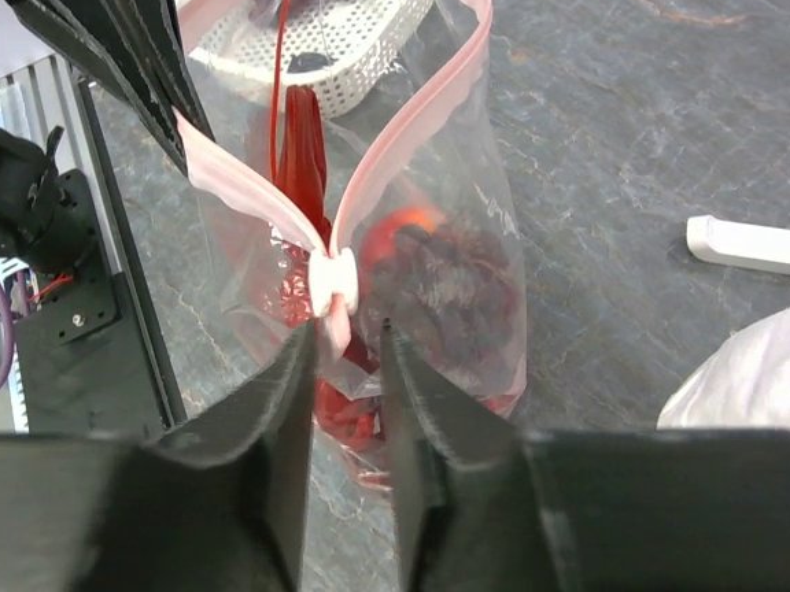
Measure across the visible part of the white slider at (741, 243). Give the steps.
Real size ≈ 3.4 cm
Edges: (738, 267), (745, 223)
Size in the image = √((745 − 738)² + (267 − 223)²) = 45 px
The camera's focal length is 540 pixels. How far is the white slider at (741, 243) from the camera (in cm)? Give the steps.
Distance from the camera = focal length × real size ÷ size in the image = 540 × 3.4 ÷ 45 = 40.8 cm
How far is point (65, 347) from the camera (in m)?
0.495
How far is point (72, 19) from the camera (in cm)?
13.5
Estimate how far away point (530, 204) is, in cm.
47.9
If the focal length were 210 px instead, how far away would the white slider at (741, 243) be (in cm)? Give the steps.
Distance from the camera = focal length × real size ÷ size in the image = 210 × 3.4 ÷ 45 = 15.9 cm
